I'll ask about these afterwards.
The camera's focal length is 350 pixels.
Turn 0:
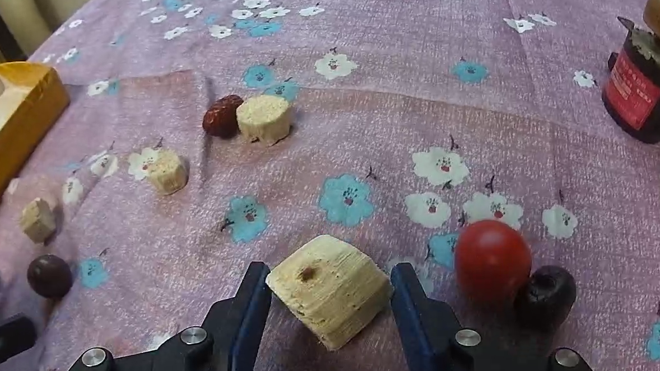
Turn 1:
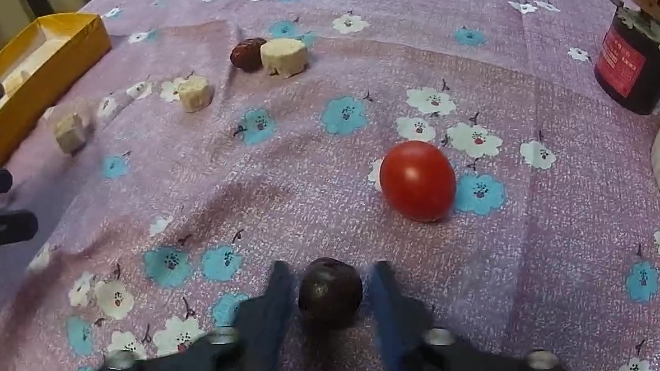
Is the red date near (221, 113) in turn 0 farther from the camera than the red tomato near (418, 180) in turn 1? yes
